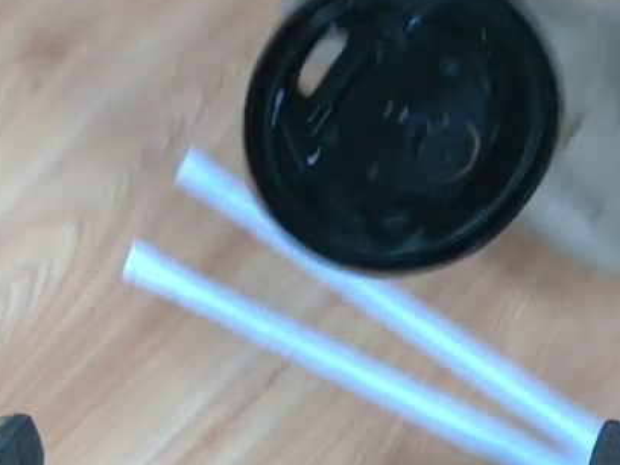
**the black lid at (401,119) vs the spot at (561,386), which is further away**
the spot at (561,386)

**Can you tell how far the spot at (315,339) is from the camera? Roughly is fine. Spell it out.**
forty-four centimetres

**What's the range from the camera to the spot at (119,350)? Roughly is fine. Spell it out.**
forty-six centimetres

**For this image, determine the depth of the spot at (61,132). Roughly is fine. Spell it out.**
fifty-one centimetres

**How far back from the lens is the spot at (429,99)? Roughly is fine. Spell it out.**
twenty-seven centimetres

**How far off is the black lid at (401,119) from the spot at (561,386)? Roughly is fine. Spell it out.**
nineteen centimetres

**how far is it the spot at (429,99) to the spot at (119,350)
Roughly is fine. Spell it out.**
twenty-four centimetres

